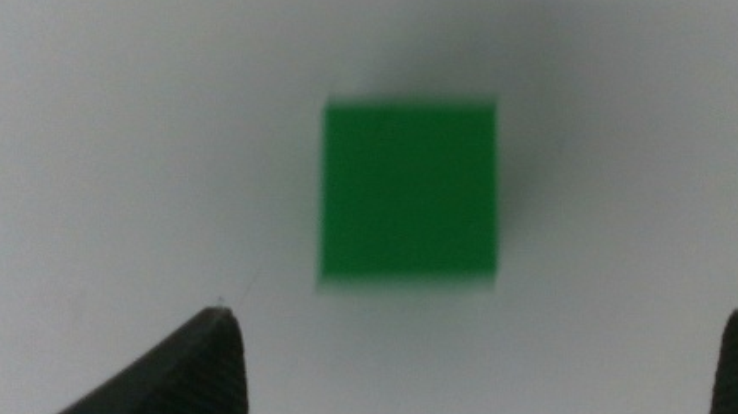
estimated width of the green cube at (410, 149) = 5 cm
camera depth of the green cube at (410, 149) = 21 cm
